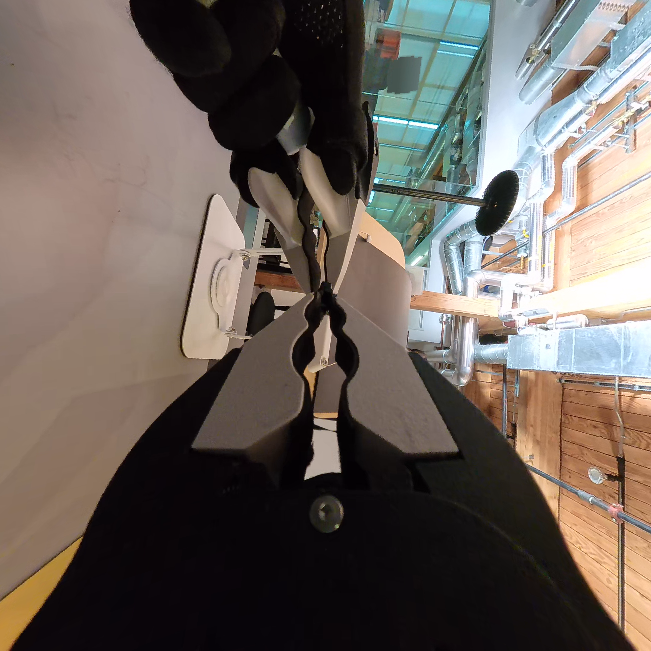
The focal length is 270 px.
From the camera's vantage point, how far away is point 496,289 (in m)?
3.504

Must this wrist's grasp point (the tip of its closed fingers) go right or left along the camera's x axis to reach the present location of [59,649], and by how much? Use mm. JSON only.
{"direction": "left", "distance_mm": 36}

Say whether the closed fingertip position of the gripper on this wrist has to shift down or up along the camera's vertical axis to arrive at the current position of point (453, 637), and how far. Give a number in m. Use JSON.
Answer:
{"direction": "down", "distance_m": 0.057}

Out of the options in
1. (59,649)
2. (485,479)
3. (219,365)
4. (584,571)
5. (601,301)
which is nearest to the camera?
(59,649)

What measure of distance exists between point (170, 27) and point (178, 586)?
0.173m

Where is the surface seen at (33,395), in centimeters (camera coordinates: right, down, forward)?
(-17.6, 4.2, 16.5)

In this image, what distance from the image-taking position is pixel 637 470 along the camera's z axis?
2134 mm

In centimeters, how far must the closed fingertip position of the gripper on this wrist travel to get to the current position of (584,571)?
389.1

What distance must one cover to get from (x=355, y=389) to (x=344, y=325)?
0.112 ft

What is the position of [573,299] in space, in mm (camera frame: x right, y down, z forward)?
(2035, -215, 2238)

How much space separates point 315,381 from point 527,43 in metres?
5.180

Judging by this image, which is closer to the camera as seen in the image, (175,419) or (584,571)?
(175,419)

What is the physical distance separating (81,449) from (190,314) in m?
0.172

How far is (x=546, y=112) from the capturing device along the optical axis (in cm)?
277.1

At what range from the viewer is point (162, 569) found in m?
0.043

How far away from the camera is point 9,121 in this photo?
135mm

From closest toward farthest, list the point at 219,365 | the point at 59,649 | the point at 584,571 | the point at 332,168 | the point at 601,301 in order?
the point at 59,649, the point at 219,365, the point at 332,168, the point at 601,301, the point at 584,571

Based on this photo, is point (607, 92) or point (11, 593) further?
point (607, 92)

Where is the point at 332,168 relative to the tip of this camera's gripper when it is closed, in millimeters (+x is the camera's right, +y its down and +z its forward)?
(3, -73, 1)

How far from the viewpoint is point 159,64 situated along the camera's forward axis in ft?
0.767

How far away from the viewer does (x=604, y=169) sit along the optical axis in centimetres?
277.3

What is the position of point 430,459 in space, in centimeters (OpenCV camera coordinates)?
(2.4, 3.1, 6.3)

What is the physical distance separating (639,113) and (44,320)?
3.744 metres

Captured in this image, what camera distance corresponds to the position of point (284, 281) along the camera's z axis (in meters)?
2.831

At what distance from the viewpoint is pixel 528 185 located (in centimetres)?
289.0

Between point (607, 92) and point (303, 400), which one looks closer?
point (303, 400)

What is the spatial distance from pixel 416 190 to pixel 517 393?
2892mm
